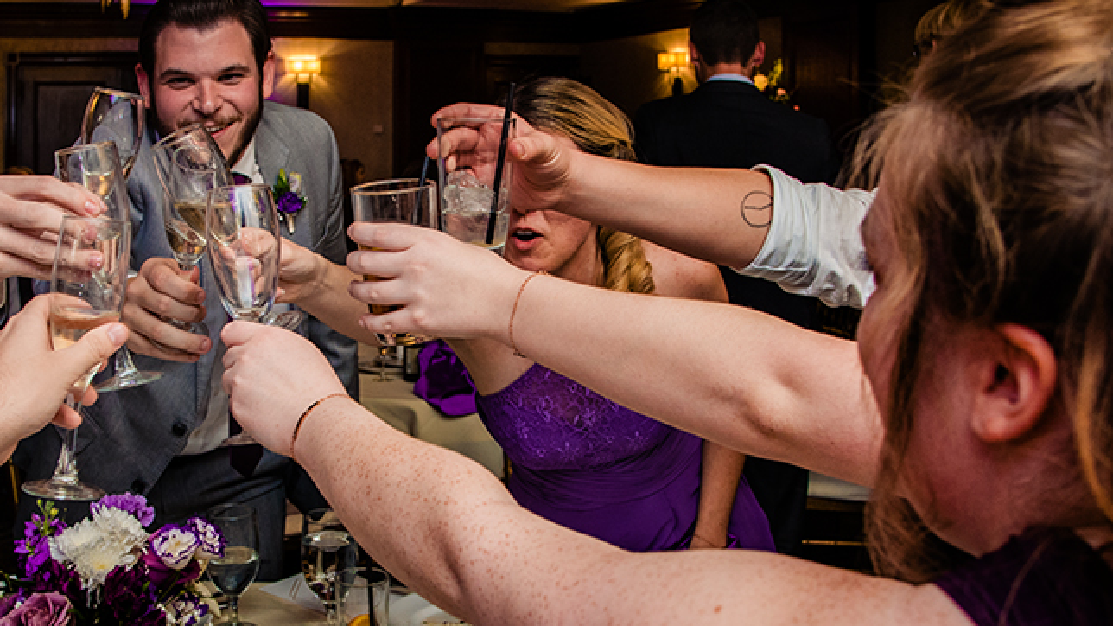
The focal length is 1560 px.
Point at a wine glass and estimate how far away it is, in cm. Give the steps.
Position in the image: (82, 317)
Edges: (61, 497), (95, 218)
Size in pixels = sqrt((95 - 61)**2 + (497 - 218)**2) = 281 px
True size ~ 19.6 cm
Depth = focal length * true size / size in pixels = 1560 * 19.6 / 281 = 108.8 cm
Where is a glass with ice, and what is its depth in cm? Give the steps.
Position in the image: (470, 194)
Edges: (451, 118), (483, 244)
Size in pixels = sqrt((483 - 451)**2 + (244 - 118)**2) = 130 px
True size ~ 10.2 cm
Depth = focal length * true size / size in pixels = 1560 * 10.2 / 130 = 122.4 cm
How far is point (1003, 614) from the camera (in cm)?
64.2
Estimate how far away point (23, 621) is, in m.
1.013
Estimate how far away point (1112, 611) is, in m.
0.636
